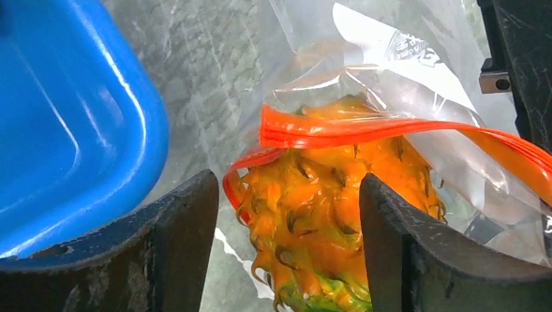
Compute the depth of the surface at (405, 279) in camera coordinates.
8.2 centimeters

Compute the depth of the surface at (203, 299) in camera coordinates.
30.2 centimeters

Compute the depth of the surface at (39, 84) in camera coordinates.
27.8 centimeters

